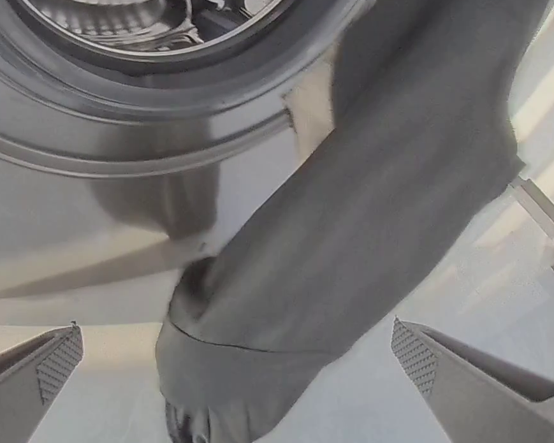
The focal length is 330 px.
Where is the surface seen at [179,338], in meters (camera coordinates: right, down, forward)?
(-0.060, 0.076, 0.203)

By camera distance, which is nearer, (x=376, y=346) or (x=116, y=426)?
(x=116, y=426)

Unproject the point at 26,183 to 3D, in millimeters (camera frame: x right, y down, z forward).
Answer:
(-205, -25, 224)

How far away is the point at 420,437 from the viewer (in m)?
0.529

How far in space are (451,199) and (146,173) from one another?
25.1cm

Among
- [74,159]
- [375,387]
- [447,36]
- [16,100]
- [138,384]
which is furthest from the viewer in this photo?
[375,387]

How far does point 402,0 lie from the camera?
14.5cm

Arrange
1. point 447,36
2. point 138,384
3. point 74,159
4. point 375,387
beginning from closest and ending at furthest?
point 447,36
point 74,159
point 138,384
point 375,387

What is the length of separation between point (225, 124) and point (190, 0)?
0.307m

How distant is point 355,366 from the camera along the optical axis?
1.859 ft

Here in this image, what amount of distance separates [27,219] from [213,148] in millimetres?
196

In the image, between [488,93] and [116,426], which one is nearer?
[488,93]

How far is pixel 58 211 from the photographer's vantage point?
27.2 centimetres

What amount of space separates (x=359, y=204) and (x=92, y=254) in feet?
1.071

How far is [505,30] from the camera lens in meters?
0.127

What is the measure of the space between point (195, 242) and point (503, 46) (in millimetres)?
420

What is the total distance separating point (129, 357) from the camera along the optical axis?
39.6 cm

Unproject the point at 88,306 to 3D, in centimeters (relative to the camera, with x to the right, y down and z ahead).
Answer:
(-25.1, 12.4, 40.7)

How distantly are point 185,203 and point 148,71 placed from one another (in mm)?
158

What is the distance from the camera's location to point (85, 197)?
0.278m

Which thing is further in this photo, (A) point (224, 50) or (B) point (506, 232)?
(B) point (506, 232)

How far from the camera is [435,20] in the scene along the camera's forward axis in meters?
0.139

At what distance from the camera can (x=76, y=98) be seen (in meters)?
0.197
